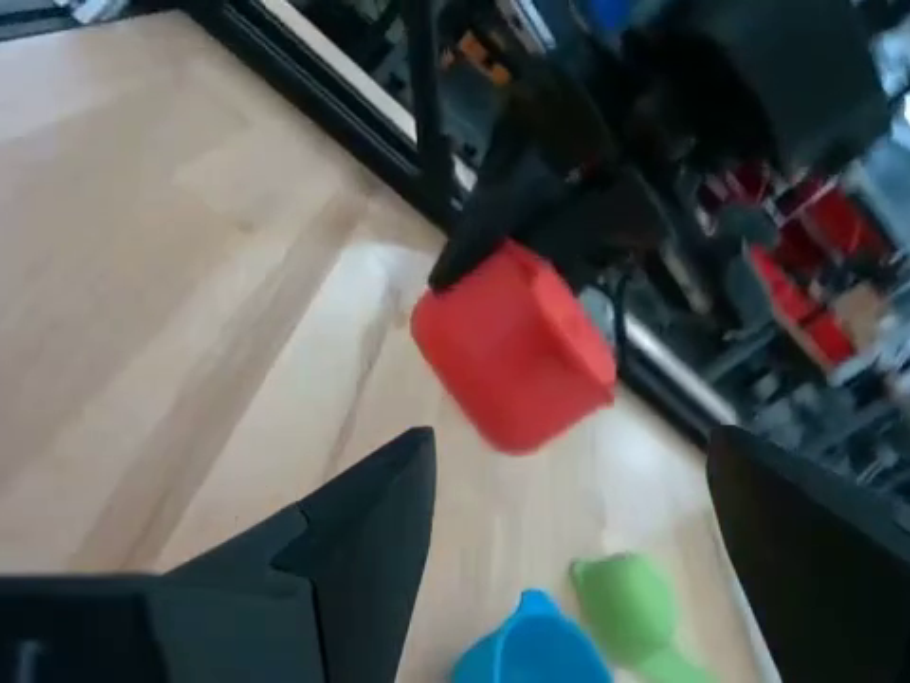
To line the gripper up with the light blue cup, it should move 0.0 centimetres left and 15.3 centimetres down.
In camera coordinates, the light blue cup has a depth of 25.5 centimetres.
